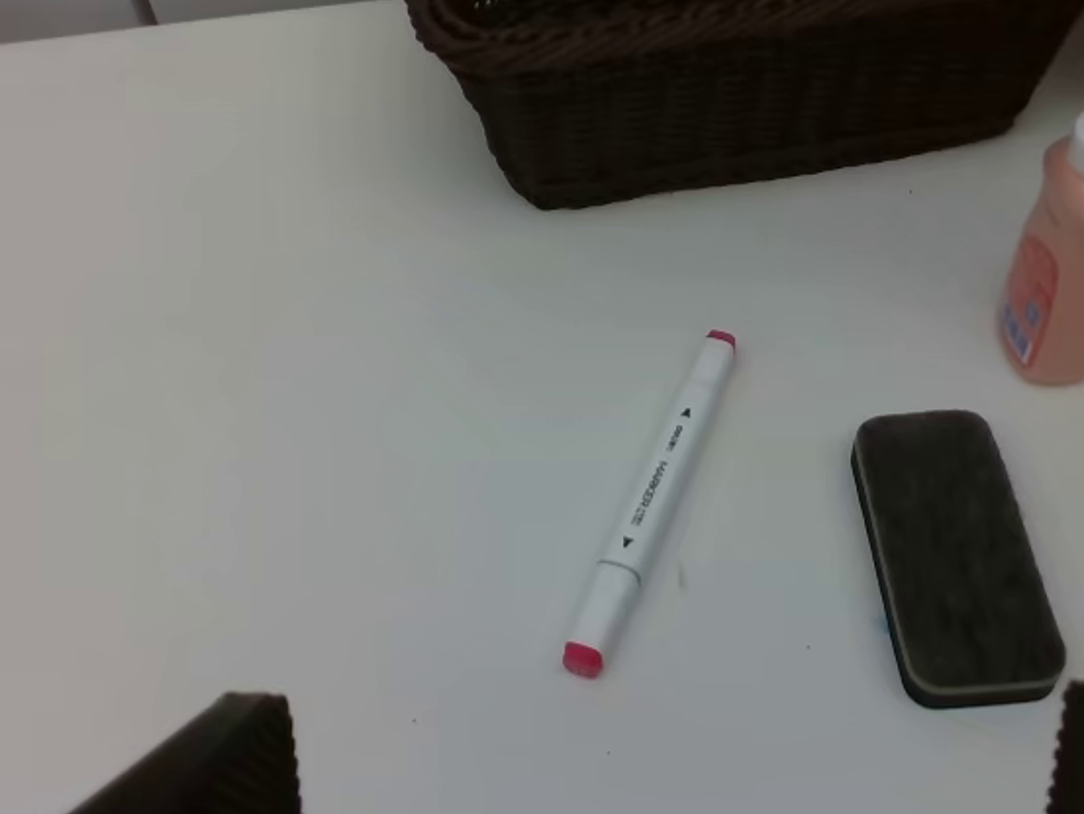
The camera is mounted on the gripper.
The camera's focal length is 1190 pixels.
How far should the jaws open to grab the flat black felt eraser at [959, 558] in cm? Approximately 5.6 centimetres.
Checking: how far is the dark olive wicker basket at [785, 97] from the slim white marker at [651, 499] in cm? Approximately 19.1 centimetres.
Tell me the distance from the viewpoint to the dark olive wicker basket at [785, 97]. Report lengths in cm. Approximately 51.4 centimetres.
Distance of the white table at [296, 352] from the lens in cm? Approximately 50.9 centimetres.
